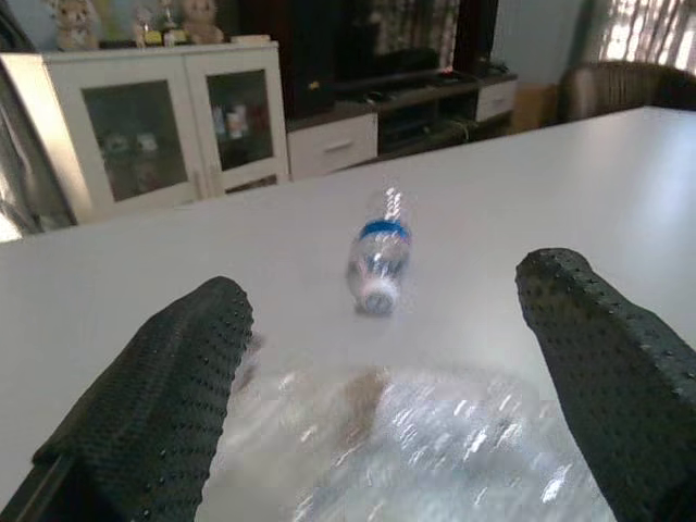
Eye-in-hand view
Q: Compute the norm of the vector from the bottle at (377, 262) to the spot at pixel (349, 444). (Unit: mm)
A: 203 mm
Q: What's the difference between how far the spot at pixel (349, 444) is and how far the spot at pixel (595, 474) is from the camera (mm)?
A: 136 mm
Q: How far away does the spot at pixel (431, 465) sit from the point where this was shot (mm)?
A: 197 mm
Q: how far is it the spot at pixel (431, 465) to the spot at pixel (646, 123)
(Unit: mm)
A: 1044 mm
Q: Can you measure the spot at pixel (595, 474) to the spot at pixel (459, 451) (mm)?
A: 142 mm
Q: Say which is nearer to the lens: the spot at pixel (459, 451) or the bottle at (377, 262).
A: The spot at pixel (459, 451)
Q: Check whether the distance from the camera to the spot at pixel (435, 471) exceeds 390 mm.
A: No
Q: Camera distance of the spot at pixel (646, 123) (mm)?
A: 956 mm
